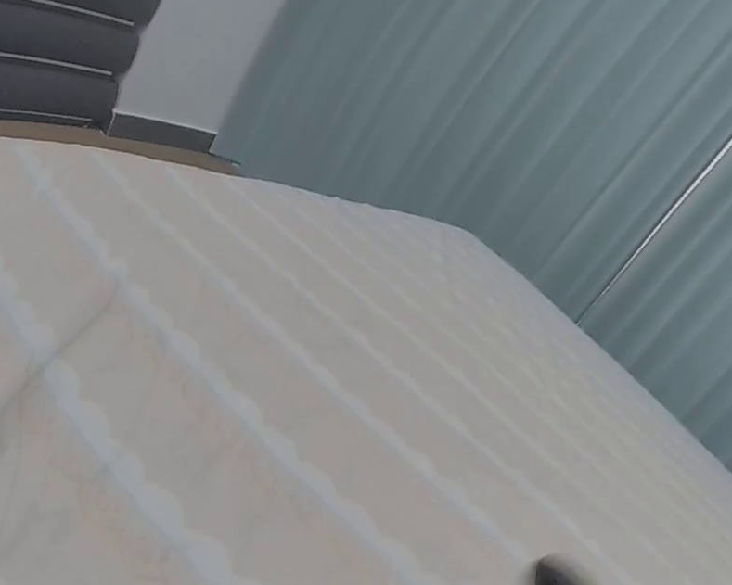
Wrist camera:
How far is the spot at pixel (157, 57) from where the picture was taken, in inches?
71in.
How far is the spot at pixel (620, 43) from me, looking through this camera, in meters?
1.24m.
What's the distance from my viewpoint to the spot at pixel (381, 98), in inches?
67in.
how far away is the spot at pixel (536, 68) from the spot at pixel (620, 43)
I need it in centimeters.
25cm.
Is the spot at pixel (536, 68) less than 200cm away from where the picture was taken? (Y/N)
Y.
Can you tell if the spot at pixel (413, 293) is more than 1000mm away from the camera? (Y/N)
N.
